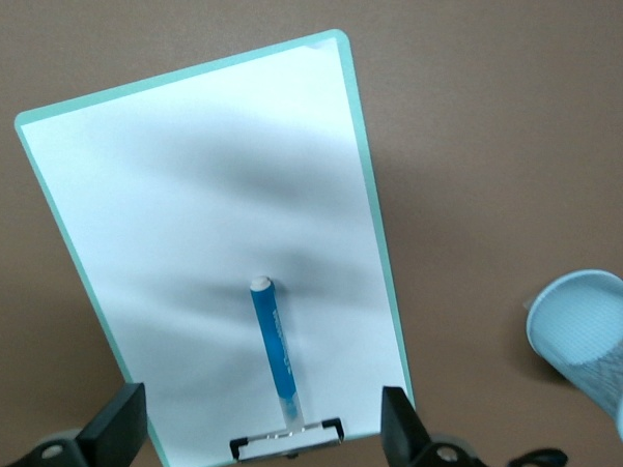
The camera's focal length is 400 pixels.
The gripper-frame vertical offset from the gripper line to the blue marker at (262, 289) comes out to 0.02 metres up.
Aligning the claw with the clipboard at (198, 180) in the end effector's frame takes 0.05 metres to the left and 0.09 metres up.
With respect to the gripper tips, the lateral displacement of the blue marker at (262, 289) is 0.01 metres to the left.
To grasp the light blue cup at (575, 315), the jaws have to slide right.
